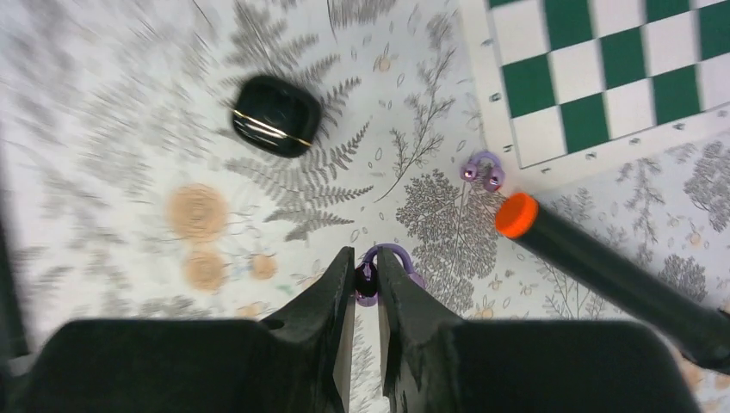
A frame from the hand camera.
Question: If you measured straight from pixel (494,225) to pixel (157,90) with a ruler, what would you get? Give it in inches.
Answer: 9.8 in

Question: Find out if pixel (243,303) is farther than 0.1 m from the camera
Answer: yes

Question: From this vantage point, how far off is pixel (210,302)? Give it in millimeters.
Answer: 263 mm

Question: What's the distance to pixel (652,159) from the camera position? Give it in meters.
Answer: 0.286 m

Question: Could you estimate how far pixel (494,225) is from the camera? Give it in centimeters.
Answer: 28.0 cm

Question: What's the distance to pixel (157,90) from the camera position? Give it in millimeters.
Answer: 233 mm

